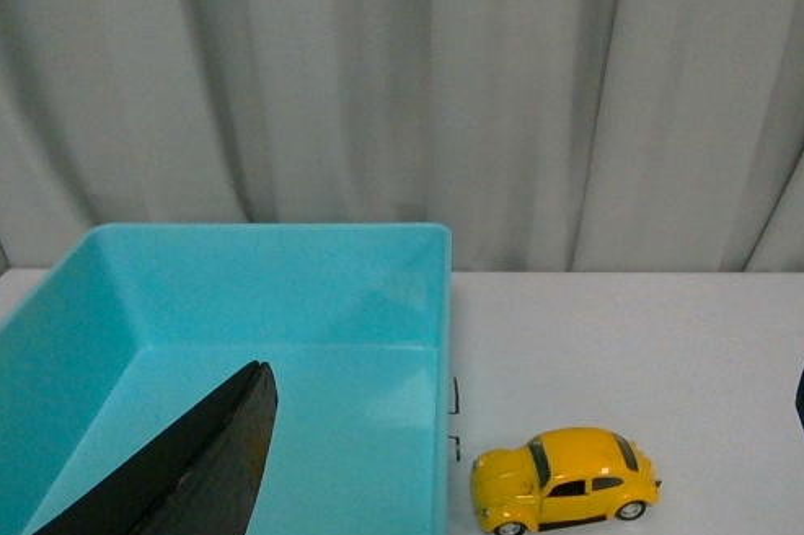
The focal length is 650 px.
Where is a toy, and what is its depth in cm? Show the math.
Pixel: (578, 473)
Edges: (471, 495), (651, 465)
Size in the image = √((651 - 471)² + (495 - 465)²) = 182 px
Real size ≈ 10.2 cm
Distance = focal length · real size / size in the image = 650 · 10.2 / 182 = 36.4 cm
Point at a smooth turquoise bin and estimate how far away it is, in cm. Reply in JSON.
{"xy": [150, 313], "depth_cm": 46.6}
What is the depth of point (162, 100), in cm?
46.6
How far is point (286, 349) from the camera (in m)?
0.48
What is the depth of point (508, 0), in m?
0.44
